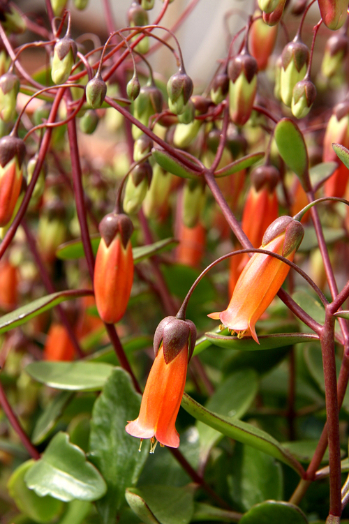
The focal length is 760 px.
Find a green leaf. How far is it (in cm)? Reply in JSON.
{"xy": [241, 432], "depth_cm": 16.4}
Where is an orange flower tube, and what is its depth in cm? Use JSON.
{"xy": [165, 384], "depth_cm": 15.7}
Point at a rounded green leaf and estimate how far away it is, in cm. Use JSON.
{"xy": [70, 375], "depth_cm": 20.5}
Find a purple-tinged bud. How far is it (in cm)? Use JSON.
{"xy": [242, 86], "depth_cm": 18.8}
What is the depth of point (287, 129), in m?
0.179
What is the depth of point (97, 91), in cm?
16.8
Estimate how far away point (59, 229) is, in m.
0.289
